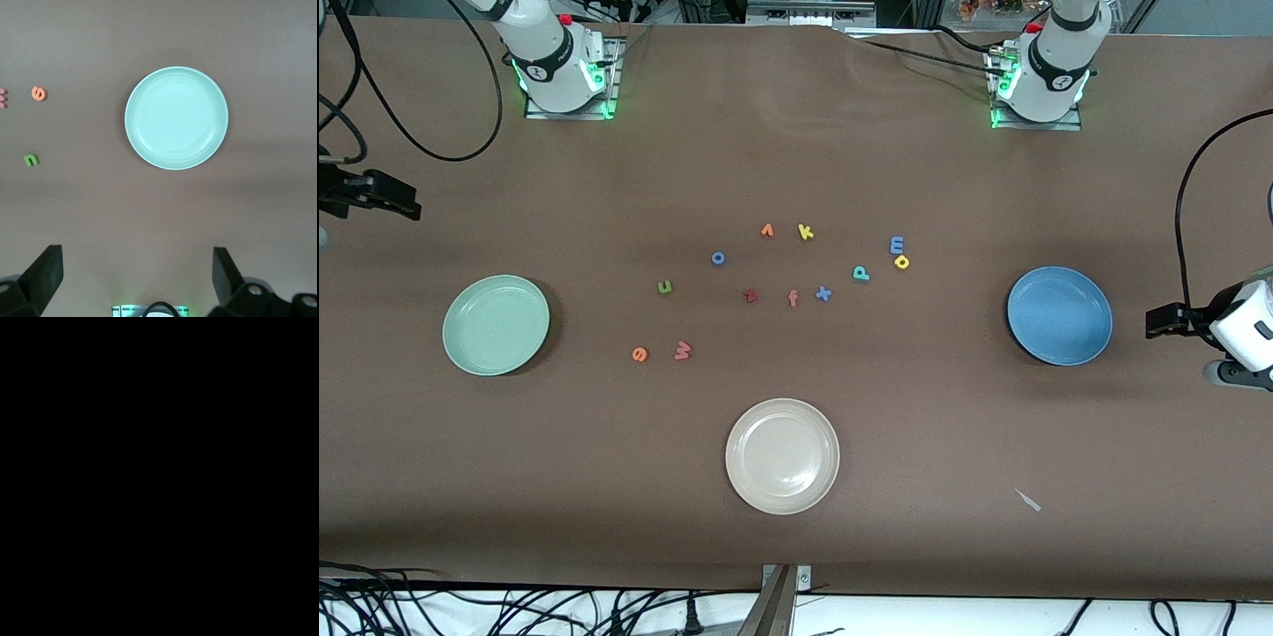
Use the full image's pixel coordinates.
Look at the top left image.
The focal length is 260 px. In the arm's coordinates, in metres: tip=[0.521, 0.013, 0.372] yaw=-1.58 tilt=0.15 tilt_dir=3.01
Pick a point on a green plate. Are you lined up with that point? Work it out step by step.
Green plate: at (176, 118)
Where the gripper would land: (152, 140)
Error right in the picture ~ 0.048 m
Error up in the picture ~ 0.044 m
Picture right, in the arm's axes = (cos(yaw), sin(yaw)) = (cos(-1.58), sin(-1.58)) = (-0.009, -1.000)
Picture up, in the arm's axes = (-sin(yaw), cos(yaw)) = (1.000, -0.009)
Move = error right * picture right + error up * picture up = 0.048 * (-0.009, -1.000) + 0.044 * (1.000, -0.009) = (0.044, -0.048) m
Target = tip + move = (0.521, 0.013) + (0.044, -0.048) = (0.565, -0.035) m
Length of the move = sqrt(0.044**2 + (-0.048)**2) = 0.065 m
Lined up (within 0.02 m)? 0.065 >= 0.02, so no
